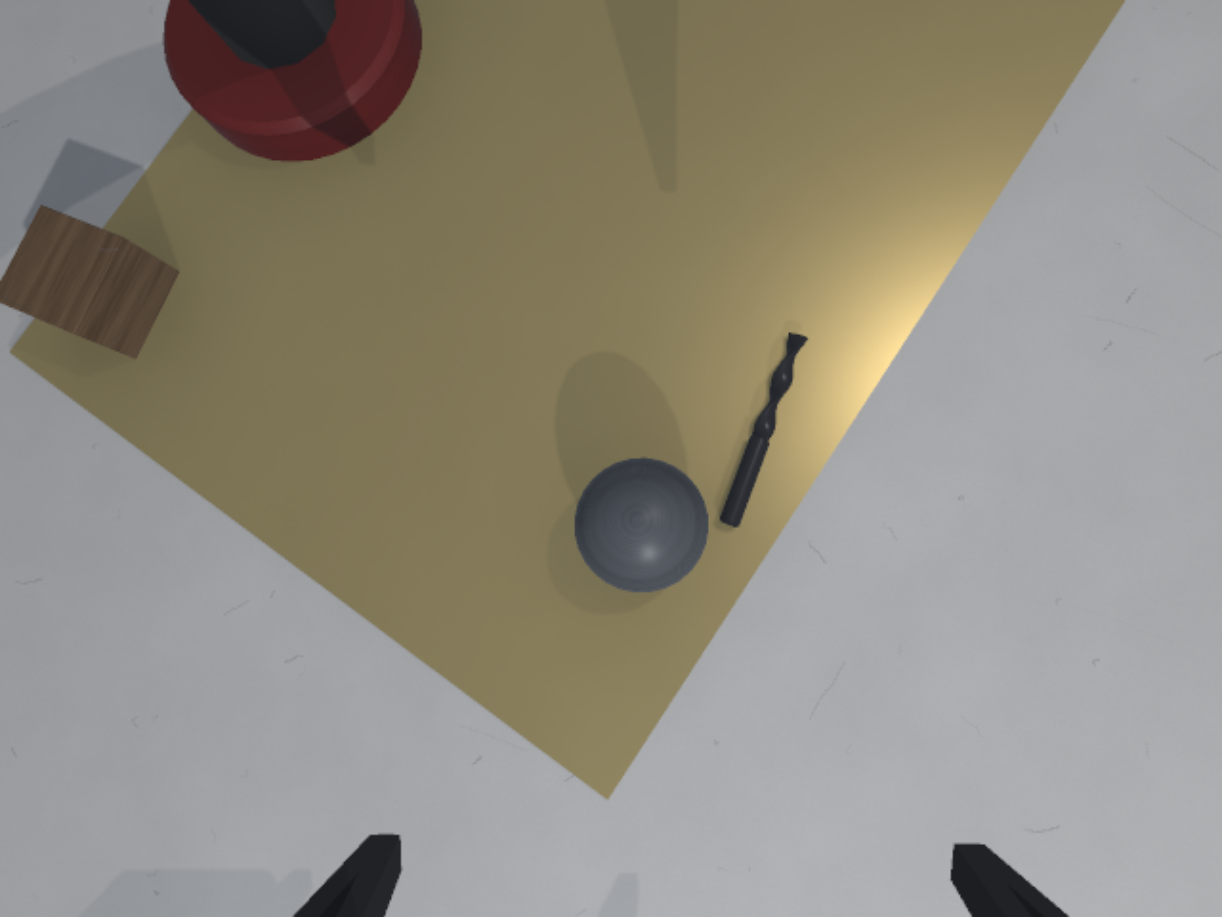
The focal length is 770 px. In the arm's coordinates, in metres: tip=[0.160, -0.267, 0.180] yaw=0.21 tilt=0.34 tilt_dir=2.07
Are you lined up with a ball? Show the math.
Ball: pixel (640, 524)
Where the gripper would land: (683, 709)
Error right in the picture ≈ -0.011 m
Error up in the picture ≈ 0.054 m
Picture right, in the arm's axes = (cos(yaw), sin(yaw)) = (cos(0.21), sin(0.21)) = (0.978, 0.208)
Picture up, in the arm's axes = (-sin(yaw), cos(yaw)) = (-0.208, 0.978)
Move = error right · picture right + error up · picture up = -0.011 · (0.978, 0.208) + 0.054 · (-0.208, 0.978) = (-0.022, 0.051) m
New position = tip + move = (0.160, -0.267) + (-0.022, 0.051) = (0.138, -0.216) m
Distance to move = √((-0.022)² + 0.051²) = 0.056 m
Lined up (within 0.02 m)? 0.056 ≥ 0.02, so no
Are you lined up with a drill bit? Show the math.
Drill bit: pixel (760, 436)
Where the gripper would land: (683, 709)
Error right in the picture ≈ 0.024 m
Error up in the picture ≈ 0.085 m
Picture right, in the arm's axes = (cos(yaw), sin(yaw)) = (cos(0.21), sin(0.21)) = (0.978, 0.208)
Picture up, in the arm's axes = (-sin(yaw), cos(yaw)) = (-0.208, 0.978)
Move = error right · picture right + error up · picture up = 0.024 · (0.978, 0.208) + 0.085 · (-0.208, 0.978) = (0.006, 0.088) m
New position = tip + move = (0.160, -0.267) + (0.006, 0.088) = (0.166, -0.179) m
Distance to move = √(0.006² + 0.088²) = 0.088 m
Lined up (within 0.02 m)? 0.088 ≥ 0.02, so no
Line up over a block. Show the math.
Block: pixel (86, 281)
Where the gripper would land: (683, 709)
Error right in the picture ≈ -0.192 m
Error up in the picture ≈ 0.133 m
Picture right, in the arm's axes = (cos(yaw), sin(yaw)) = (cos(0.21), sin(0.21)) = (0.978, 0.208)
Picture up, in the arm's axes = (-sin(yaw), cos(yaw)) = (-0.208, 0.978)
Move = error right · picture right + error up · picture up = -0.192 · (0.978, 0.208) + 0.133 · (-0.208, 0.978) = (-0.215, 0.090) m
New position = tip + move = (0.160, -0.267) + (-0.215, 0.090) = (-0.055, -0.177) m
Distance to move = √((-0.215)² + 0.090²) = 0.233 m
Lined up before moving (within 0.02 m)? 0.233 ≥ 0.02, so no
